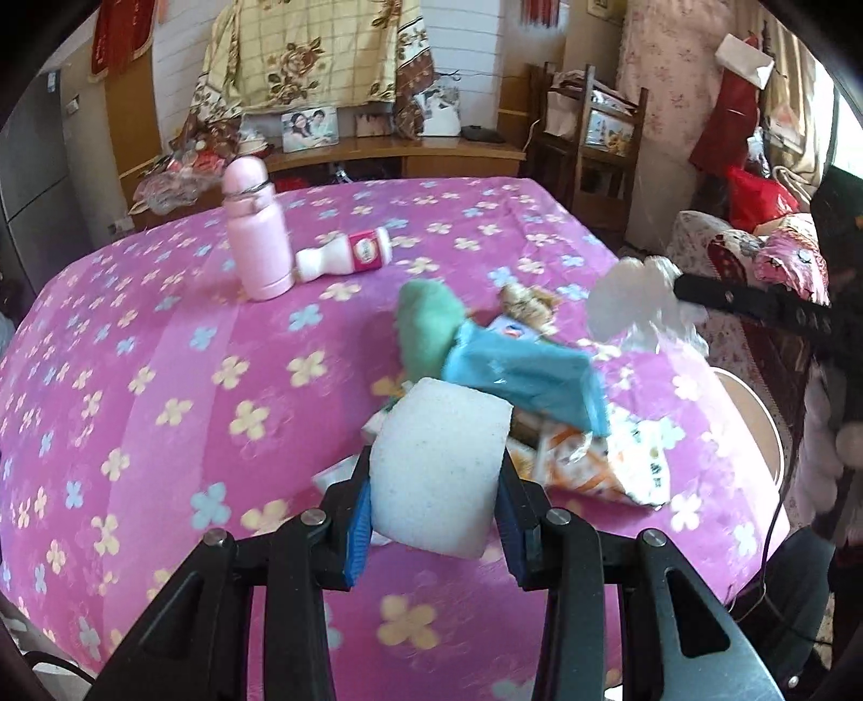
**Question:** Check which of the white foam block near x=438, y=446 and the blue packet near x=549, y=380 is farther from the camera.
**Answer:** The blue packet

**Question:** How far is the cloth near x=178, y=407 from me, looking through this camera?
**Answer:** Around 25.1cm

**Question:** will need to grip the white foam block near x=438, y=446, how wide is it
**Answer:** Around 3.9cm

**Question:** Give me the width of the blue packet near x=549, y=380, please.
**Answer:** Around 4.9cm

